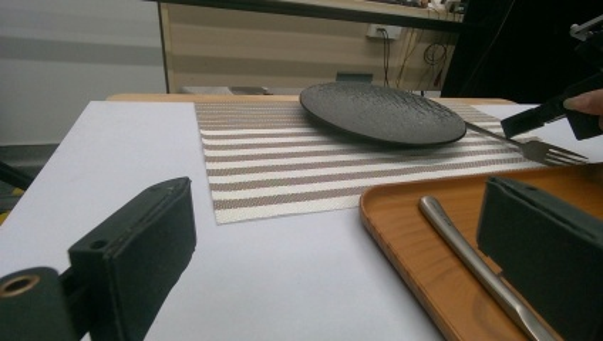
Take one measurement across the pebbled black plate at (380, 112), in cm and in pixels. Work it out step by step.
Real size ~ 20.2 cm
Edges: (300, 97), (466, 130)
Size in pixels = sqrt((466 - 300)**2 + (130 - 97)**2) = 169 px
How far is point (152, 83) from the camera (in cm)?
127.2
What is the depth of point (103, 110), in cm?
33.9
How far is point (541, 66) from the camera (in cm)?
129.0
